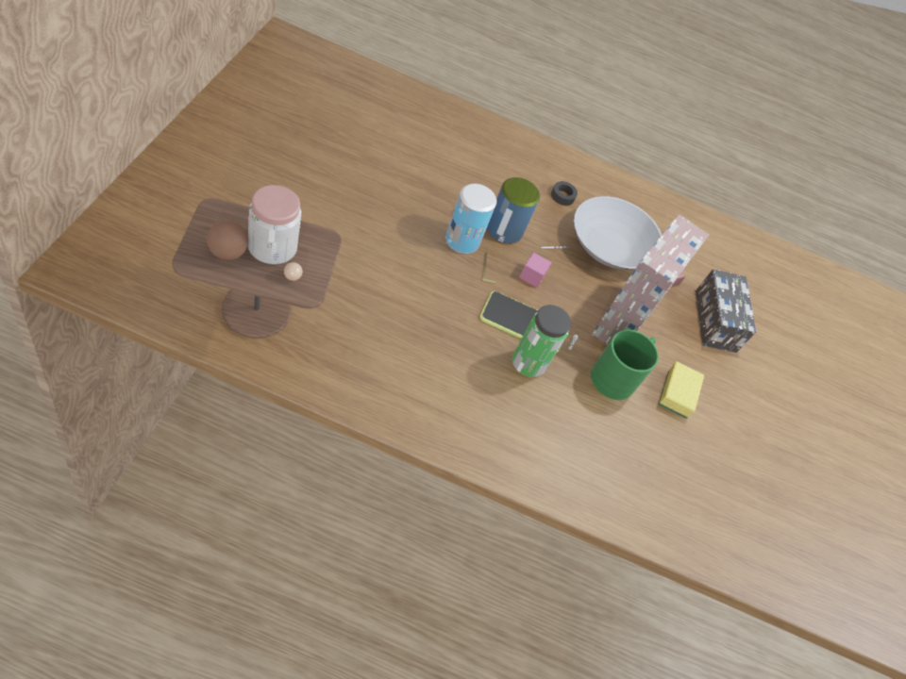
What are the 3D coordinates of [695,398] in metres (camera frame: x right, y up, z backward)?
(0.419, -0.102, -1.378)

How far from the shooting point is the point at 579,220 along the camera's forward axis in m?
1.567

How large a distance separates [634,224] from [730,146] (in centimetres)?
217.6

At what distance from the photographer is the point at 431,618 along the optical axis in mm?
2042

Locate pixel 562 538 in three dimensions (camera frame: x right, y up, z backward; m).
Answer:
(0.308, -0.564, -2.253)

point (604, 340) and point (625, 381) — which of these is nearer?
point (625, 381)

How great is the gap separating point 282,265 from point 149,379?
954mm

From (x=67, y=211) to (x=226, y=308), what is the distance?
0.301 metres

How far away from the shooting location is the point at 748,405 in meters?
1.438

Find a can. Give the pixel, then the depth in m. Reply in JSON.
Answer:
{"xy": [470, 218], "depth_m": 1.403}

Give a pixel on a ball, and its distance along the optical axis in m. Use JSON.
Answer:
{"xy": [227, 240], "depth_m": 1.113}

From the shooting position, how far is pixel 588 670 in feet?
6.760

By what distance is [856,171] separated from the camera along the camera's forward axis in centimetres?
363.1

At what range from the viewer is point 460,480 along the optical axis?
123.1 cm

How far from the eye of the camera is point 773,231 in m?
3.247

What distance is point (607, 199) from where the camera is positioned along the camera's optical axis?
62.85 inches

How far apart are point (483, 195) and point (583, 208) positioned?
10.40 inches

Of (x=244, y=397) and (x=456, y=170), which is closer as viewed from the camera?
(x=456, y=170)
